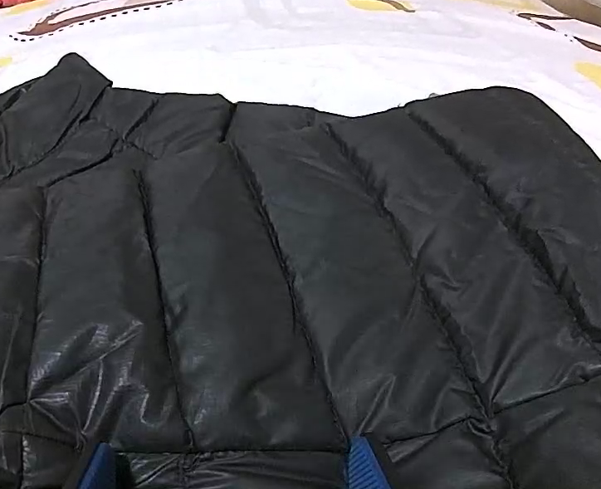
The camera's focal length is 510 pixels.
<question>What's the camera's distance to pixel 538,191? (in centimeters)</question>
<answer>Close to 16.6 cm.</answer>
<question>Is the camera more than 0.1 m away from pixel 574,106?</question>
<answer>yes</answer>
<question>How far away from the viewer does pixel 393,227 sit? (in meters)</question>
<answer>The camera is 0.171 m from pixel 393,227.</answer>
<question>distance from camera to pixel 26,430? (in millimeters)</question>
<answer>I'd estimate 111 mm.</answer>
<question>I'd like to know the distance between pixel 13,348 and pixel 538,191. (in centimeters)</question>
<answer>About 17.7 cm, straight-line.</answer>
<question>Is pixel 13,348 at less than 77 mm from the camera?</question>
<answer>no</answer>
